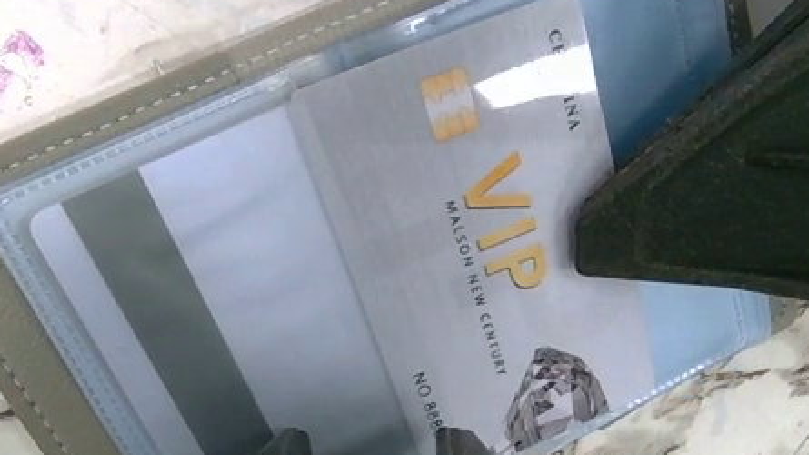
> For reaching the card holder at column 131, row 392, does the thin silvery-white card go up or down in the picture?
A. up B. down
B.
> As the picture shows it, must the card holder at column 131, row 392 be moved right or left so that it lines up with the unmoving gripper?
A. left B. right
B.
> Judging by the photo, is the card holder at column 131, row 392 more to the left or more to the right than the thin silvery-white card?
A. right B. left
B.
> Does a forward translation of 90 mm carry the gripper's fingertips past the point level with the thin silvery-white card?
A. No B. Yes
B.
